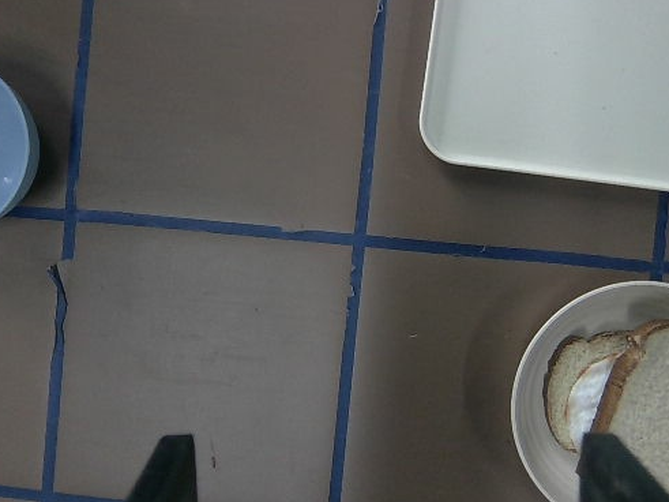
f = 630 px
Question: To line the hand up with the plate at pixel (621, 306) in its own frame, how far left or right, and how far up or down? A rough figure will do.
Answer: right: 8 inches and down: 2 inches

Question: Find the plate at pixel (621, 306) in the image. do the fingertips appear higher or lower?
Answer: lower

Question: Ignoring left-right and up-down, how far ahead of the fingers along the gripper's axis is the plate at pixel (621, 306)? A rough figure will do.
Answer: 13 inches

